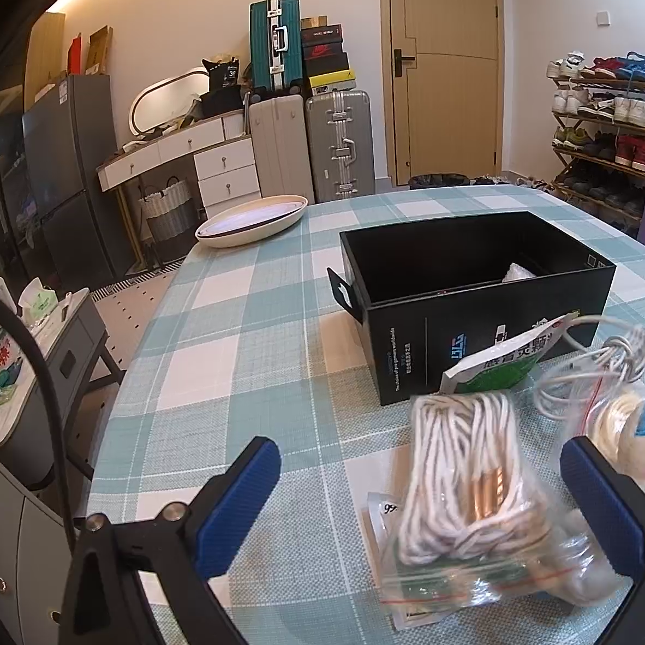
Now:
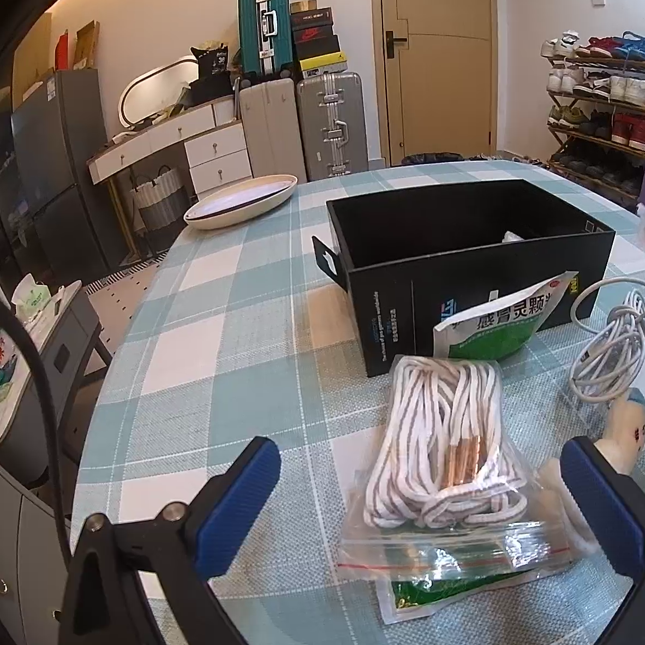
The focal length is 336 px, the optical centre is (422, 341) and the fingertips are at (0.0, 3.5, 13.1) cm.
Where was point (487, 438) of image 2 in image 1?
[507, 469]
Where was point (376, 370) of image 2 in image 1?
[389, 399]
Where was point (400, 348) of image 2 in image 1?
[413, 379]
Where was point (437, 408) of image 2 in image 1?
[457, 445]
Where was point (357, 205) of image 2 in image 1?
[371, 238]
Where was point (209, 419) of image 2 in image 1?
[226, 437]
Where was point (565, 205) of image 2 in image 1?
[568, 239]
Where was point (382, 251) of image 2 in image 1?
[395, 283]
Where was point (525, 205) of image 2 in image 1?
[531, 239]
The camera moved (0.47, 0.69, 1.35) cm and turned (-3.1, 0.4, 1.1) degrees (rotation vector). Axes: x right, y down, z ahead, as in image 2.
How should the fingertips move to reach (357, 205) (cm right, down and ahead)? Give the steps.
In image 1: (371, 238)
Lens distortion: too large to triangulate
Depth ≈ 24.0 cm
Right of the camera ≈ -5.0 cm
Down from the camera ≈ -10.5 cm
From the fingertips = (right, down, depth) − fingertips = (-5.0, -10.5, 24.0) − (0.0, 3.5, 13.1) = (-5.0, -14.0, 10.9) cm
Would the fingertips close on that exact spot? no
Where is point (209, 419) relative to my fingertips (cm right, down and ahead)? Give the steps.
In image 1: (226, 437)
Lens distortion: too large to triangulate
Depth ≈ 17.5 cm
Right of the camera ≈ -13.2 cm
Down from the camera ≈ 4.8 cm
From the fingertips = (right, down, depth) − fingertips = (-13.2, 4.8, 17.5) − (0.0, 3.5, 13.1) = (-13.2, 1.3, 4.4) cm
Would the fingertips close on that exact spot? no
